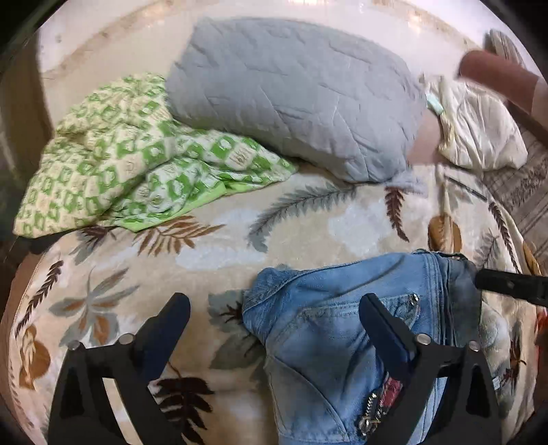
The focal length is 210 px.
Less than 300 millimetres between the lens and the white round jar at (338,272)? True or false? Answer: Not found
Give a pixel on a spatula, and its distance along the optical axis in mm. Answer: Not in the image
